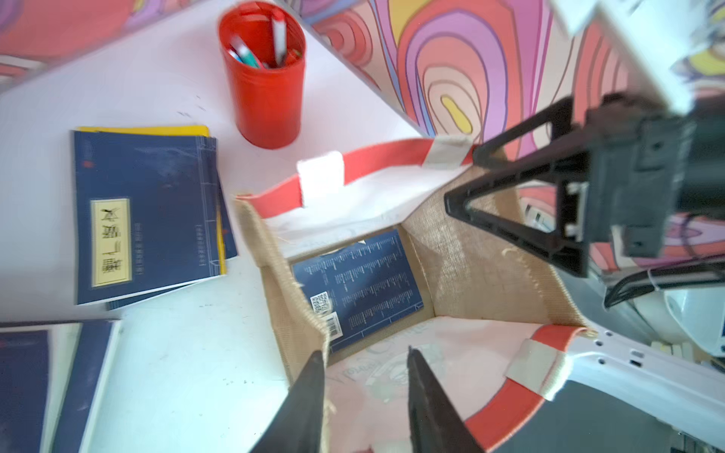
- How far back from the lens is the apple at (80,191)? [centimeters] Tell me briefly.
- I don't see the apple anywhere in the frame.
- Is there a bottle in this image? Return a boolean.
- false
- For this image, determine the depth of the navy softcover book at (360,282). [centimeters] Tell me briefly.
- In camera coordinates, the navy softcover book at (360,282) has a depth of 40.9 cm.
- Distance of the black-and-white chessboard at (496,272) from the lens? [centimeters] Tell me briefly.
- No black-and-white chessboard in view, so I can't say.
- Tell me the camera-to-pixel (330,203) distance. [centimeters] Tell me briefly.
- The estimated depth of pixel (330,203) from the camera is 22.7 cm.
